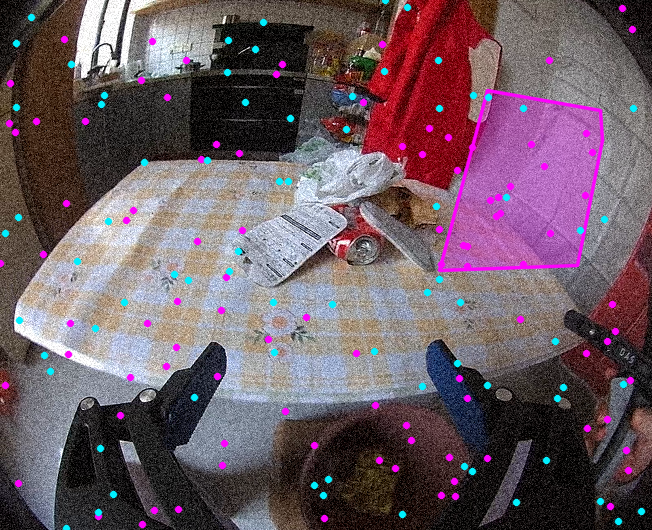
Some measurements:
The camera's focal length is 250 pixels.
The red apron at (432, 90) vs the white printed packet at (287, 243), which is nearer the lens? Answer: white printed packet
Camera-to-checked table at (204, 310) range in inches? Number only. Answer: 10.4
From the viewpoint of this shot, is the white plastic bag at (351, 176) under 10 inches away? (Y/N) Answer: N.
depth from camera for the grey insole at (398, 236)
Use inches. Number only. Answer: 14.1
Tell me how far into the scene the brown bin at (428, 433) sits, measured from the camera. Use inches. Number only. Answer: 12.7
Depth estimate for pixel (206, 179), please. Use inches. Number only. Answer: 20.1
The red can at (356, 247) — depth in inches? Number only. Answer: 13.7
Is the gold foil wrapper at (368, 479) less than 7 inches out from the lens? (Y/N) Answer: N.
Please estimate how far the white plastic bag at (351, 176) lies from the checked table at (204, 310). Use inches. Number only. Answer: 10.8
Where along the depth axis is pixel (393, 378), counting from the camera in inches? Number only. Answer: 9.7
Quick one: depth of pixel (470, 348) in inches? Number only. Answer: 11.4
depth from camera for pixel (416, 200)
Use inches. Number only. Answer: 17.5
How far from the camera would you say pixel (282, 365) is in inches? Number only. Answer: 9.4
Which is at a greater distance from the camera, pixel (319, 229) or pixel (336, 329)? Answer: pixel (319, 229)
